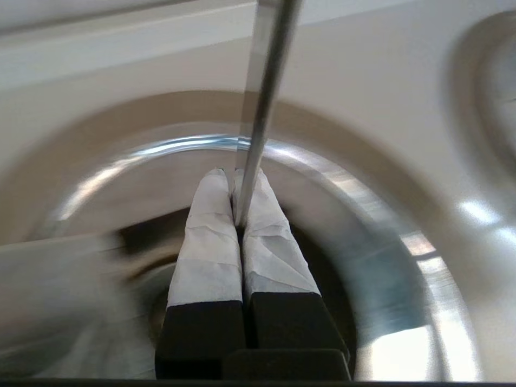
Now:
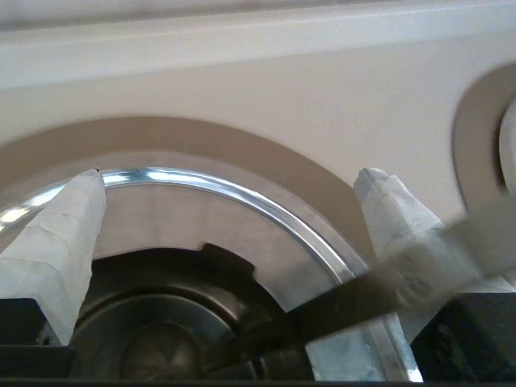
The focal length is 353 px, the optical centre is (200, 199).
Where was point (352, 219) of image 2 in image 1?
[365, 166]
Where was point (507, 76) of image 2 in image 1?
[482, 33]
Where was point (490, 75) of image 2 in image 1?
[467, 33]
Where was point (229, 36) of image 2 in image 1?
[240, 16]
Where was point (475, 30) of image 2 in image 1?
out of view
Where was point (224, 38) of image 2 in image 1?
[236, 19]
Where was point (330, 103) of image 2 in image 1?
[333, 70]
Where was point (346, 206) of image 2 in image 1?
[359, 155]
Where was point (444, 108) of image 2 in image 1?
[431, 66]
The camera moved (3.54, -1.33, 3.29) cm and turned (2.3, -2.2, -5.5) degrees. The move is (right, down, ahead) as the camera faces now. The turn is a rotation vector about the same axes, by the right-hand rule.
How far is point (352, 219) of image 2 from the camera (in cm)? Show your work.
Same point in image 1: (365, 166)
Lens distortion: small
Without the rotation = (365, 166) rotated by (-2.3, 2.2, 5.5) degrees = (383, 197)
Parallax in x = 383 - 352 = 31 px
Pixels from centre = 383 - 200 = 183 px
Depth = (focal length * move right - pixels from centre * move ahead) / parallax = (353 * 3.54 - 183 * 3.29) / 31 = (1249.62 - 602.07) / 31 = 647.55 / 31 = 20.9 cm
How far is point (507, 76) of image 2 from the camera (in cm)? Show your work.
Same point in image 1: (482, 33)
Lens distortion: small
Without the rotation = (482, 33) rotated by (-2.3, 2.2, 5.5) degrees = (514, 74)
Parallax in x = 514 - 507 = 7 px, too small to triangulate
Estimated depth ~ 28.8 cm
